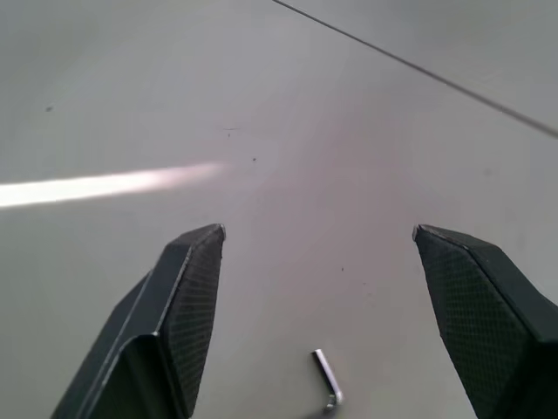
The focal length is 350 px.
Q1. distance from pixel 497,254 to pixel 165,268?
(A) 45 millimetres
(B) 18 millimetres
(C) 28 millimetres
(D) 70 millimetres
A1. (D) 70 millimetres

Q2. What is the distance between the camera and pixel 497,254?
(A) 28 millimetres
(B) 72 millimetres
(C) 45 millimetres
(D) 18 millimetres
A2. (B) 72 millimetres

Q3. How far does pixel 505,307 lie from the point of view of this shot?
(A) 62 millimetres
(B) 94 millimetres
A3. (A) 62 millimetres

